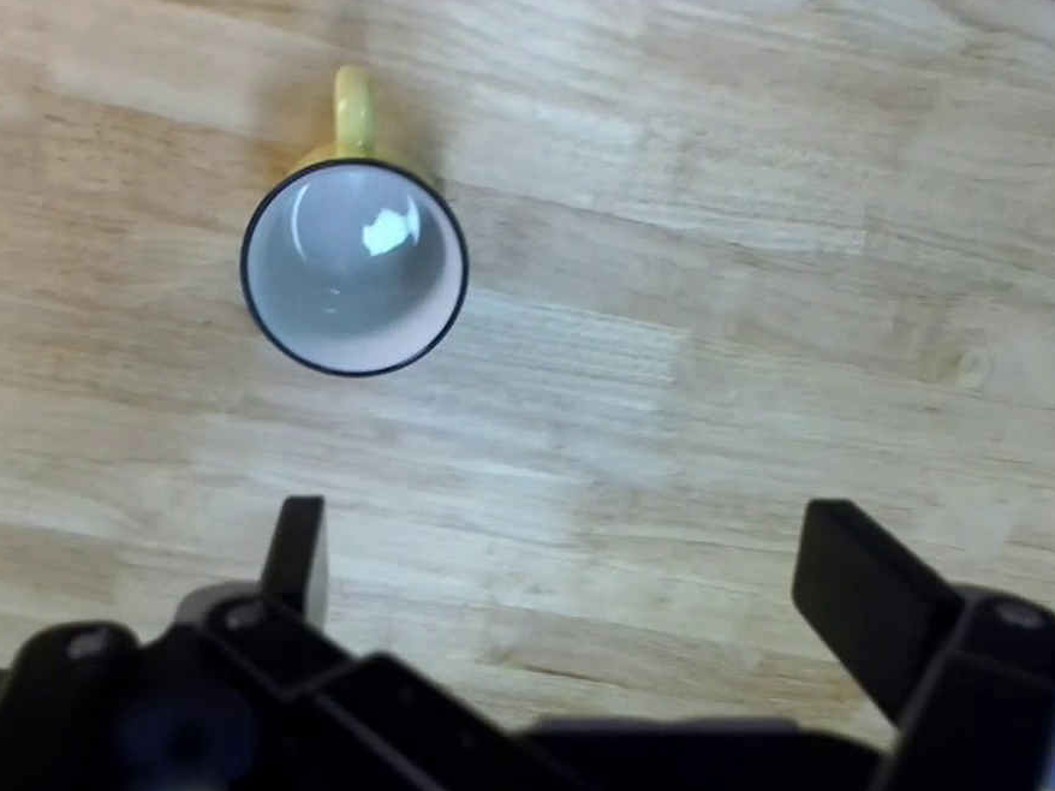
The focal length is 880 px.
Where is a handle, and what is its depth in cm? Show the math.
Pixel: (352, 84)
Opposite edges: (354, 66), (354, 156)
Apparent size = 156 - 66 = 90 px
Physical size ~ 3.8 cm
Distance from the camera = focal length * physical size / apparent size = 880 * 3.8 / 90 = 37.2 cm
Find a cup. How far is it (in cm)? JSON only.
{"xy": [352, 265], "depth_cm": 45.1}
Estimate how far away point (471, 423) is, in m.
0.502
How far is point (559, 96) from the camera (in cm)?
42.2
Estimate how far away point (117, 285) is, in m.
0.461
